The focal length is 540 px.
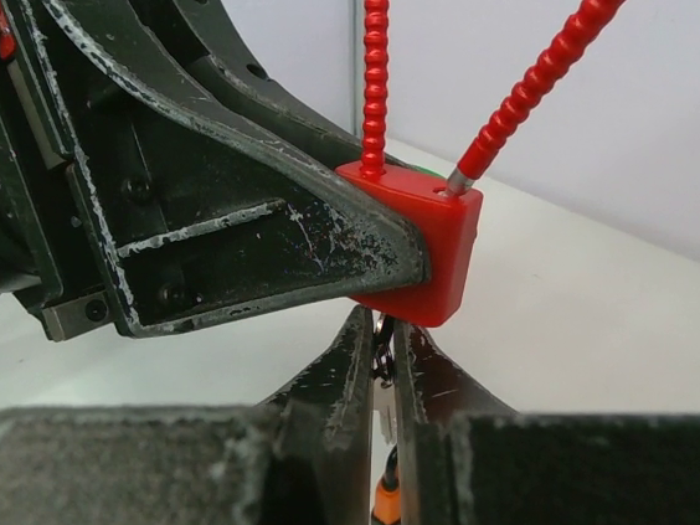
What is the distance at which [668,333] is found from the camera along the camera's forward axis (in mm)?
509

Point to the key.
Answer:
[386,359]

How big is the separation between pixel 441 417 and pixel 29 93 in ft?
0.428

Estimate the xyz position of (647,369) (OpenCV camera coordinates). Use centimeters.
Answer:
(27.1, 9.7, 46.8)

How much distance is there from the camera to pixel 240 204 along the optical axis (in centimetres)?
13.0

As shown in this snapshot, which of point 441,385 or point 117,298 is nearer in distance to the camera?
point 441,385

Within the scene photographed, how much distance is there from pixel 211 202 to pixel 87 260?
0.042 meters

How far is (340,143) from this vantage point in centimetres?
13.8

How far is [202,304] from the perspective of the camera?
14.5 cm

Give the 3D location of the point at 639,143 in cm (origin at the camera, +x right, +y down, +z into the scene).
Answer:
(35.9, -14.8, 63.4)

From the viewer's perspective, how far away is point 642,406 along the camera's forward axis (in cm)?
43.1

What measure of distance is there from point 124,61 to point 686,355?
0.529 metres

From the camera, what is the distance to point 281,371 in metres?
0.479

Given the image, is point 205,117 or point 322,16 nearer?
point 205,117

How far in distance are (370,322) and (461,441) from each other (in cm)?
9.5

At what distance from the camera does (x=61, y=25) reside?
12.7 cm

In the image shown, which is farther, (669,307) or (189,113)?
(669,307)

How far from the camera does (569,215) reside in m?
0.722
